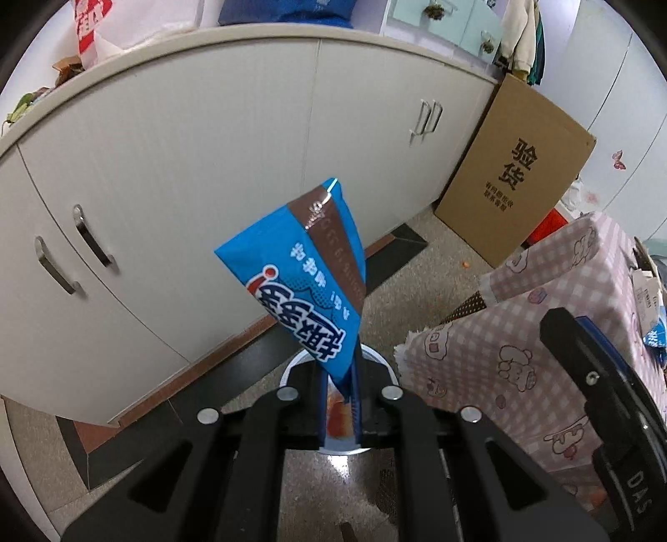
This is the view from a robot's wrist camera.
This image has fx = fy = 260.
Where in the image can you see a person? not found
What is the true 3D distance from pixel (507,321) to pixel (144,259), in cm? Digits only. 49.2
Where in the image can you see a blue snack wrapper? (304,292)
